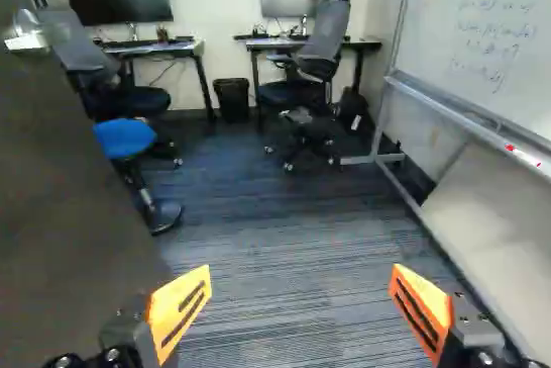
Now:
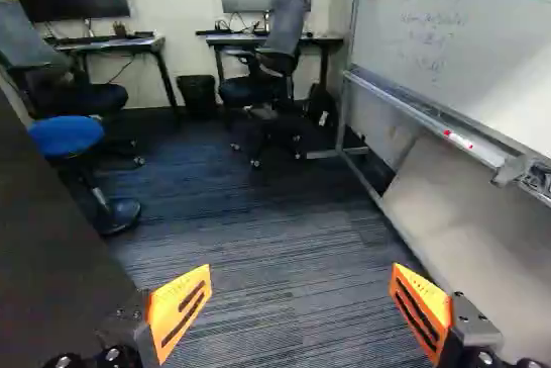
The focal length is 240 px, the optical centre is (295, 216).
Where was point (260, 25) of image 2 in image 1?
[298, 29]
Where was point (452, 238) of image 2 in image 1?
[503, 255]
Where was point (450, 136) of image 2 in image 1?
[514, 152]
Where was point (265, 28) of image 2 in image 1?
[302, 32]
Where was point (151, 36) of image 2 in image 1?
[191, 41]
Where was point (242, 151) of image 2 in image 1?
[275, 154]
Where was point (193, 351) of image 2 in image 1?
[234, 354]
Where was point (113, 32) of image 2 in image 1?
[156, 36]
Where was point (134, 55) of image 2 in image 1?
[175, 58]
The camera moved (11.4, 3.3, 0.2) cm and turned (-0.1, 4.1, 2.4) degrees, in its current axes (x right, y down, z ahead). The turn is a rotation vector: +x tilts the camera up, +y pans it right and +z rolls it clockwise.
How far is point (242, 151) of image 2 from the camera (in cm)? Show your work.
Same point in image 1: (275, 154)
Lens distortion: small
Corrected for the turn = (275, 154) rotated by (0.1, -4.1, -2.4) degrees = (255, 154)
Shift in x = 255 - 242 = 13 px
Pixels from centre = 255 - 295 = -40 px
Depth = (focal length · move right - pixels from centre · move ahead) / shift = (240 · 11.4 - (-40) · 0.2) / 13 = (2736 - (-8)) / 13 = 2744 / 13 = 211.1 cm
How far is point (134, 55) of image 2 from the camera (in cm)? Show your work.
Same point in image 1: (175, 58)
Lens distortion: small
Corrected for the turn = (175, 58) rotated by (0.1, -4.1, -2.4) degrees = (146, 57)
Shift in x = 146 - 134 = 12 px
Pixels from centre = 146 - 295 = -149 px
Depth = (focal length · move right - pixels from centre · move ahead) / shift = (240 · 11.4 - (-149) · 0.2) / 12 = (2736 - (-29.8)) / 12 = 2765.8 / 12 = 230.5 cm
